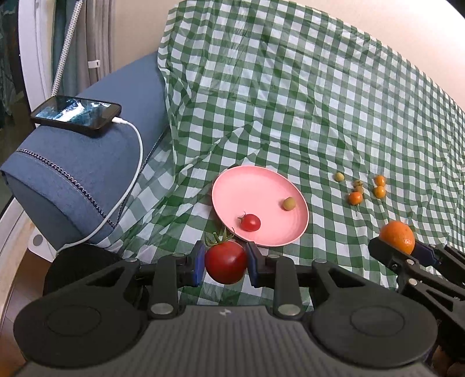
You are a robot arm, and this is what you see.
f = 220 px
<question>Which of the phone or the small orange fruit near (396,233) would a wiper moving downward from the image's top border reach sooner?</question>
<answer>the phone</answer>
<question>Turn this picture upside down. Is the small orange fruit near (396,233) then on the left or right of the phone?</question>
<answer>left</answer>
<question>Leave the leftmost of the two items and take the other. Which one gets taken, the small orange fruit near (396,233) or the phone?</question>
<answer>the small orange fruit</answer>
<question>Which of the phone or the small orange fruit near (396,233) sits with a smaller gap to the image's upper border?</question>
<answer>the phone</answer>
